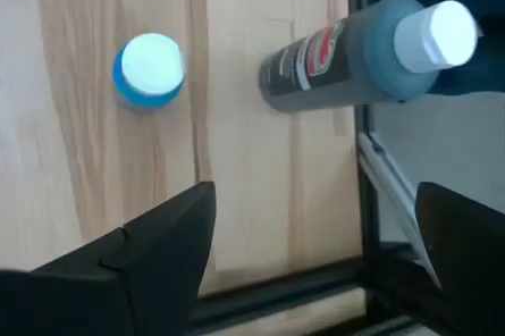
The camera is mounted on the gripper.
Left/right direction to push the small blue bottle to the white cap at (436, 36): right.
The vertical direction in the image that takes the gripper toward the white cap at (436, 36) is up.
